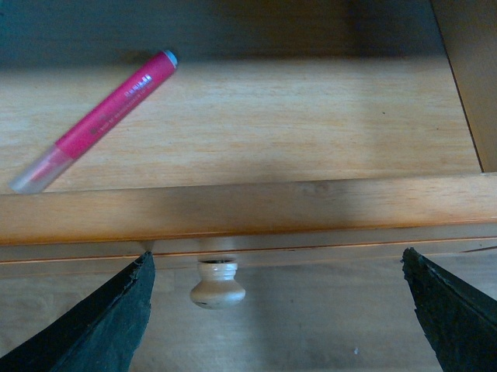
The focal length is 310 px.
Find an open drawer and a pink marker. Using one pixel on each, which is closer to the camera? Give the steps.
Open drawer: pixel (256, 210), depth: about 8.6 cm
Pink marker: pixel (102, 116), depth: about 19.6 cm
Depths: 8.6 < 19.6
Answer: open drawer
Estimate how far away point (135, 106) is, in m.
0.206
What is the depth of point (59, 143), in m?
0.191
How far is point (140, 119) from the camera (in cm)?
20.5
